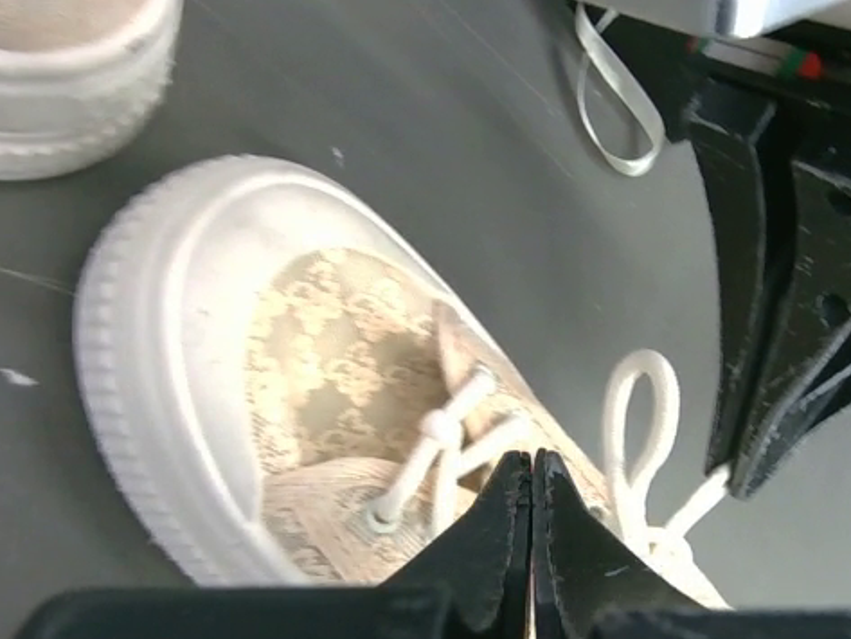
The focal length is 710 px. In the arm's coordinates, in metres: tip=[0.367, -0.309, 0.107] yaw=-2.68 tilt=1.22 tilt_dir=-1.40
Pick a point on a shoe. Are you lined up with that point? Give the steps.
Shoe: at (60, 35)
Going straight down, the gripper lands at: (456, 481)
Error right in the image ≈ -0.095 m
Error up in the image ≈ 0.082 m
Image right, in the arm's axes = (cos(yaw), sin(yaw)) = (cos(-2.68), sin(-2.68)) = (-0.895, -0.445)
Image up, in the arm's axes = (-sin(yaw), cos(yaw)) = (0.445, -0.895)
Move = error right × image right + error up × image up = -0.095 × (-0.895, -0.445) + 0.082 × (0.445, -0.895) = (0.122, -0.031) m
Target = tip + move = (0.367, -0.309) + (0.122, -0.031) = (0.489, -0.340) m
Distance to move = √(0.122² + (-0.031)²) = 0.126 m
Lined up (within 0.02 m)? 0.126 ≥ 0.02, so no
